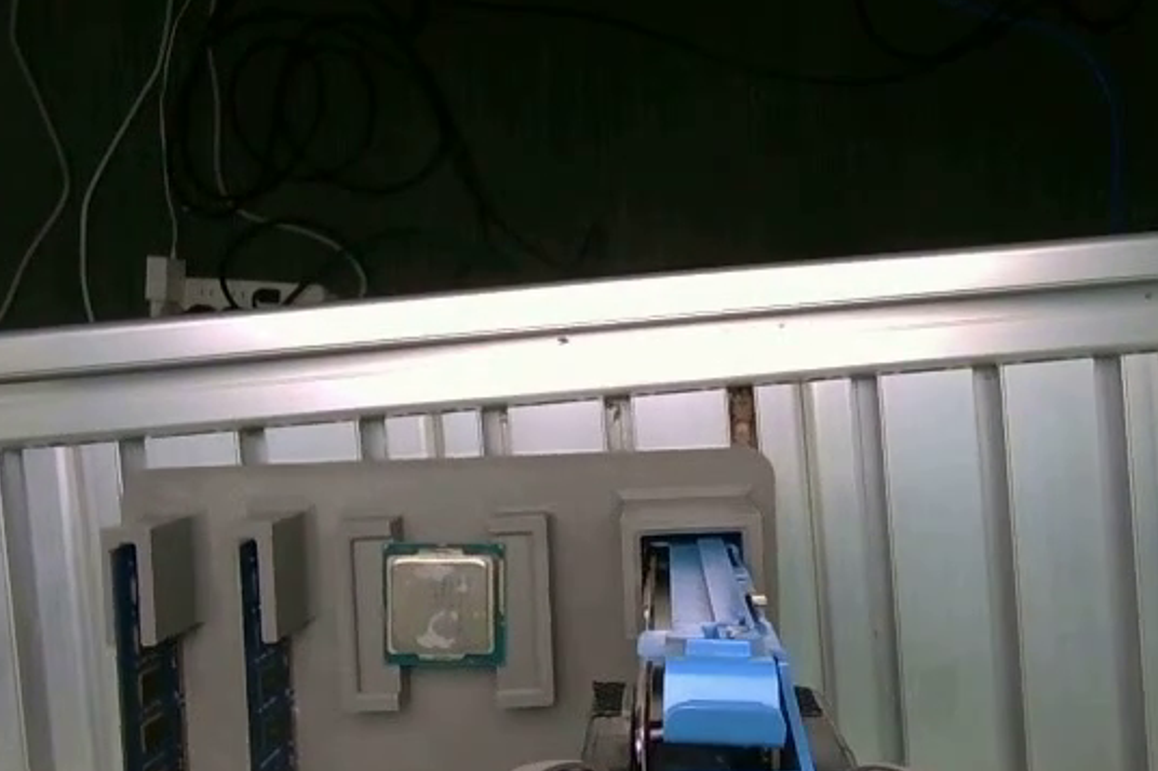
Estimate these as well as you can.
Prompt: Moving at the same steady speed straight from the camera, which could the gripper reach last, the disk at 726,713 or the processor chip at 443,603?
(A) the processor chip
(B) the disk
Response: (A) the processor chip

Prompt: Turned a quarter turn clockwise, would the disk at 726,713 sit above the processor chip at 443,603 in the picture?
(A) no
(B) yes
Response: (A) no

Prompt: Would sliding the processor chip at 443,603 a little leftward in the image bring it nearer to the disk at 726,713?
(A) no
(B) yes
Response: (A) no

Prompt: Under the rule 'ignore the disk at 726,713 unless it is the farther of it and the processor chip at 443,603 from the lens', is the disk at 726,713 ignored?
(A) yes
(B) no
Response: (A) yes

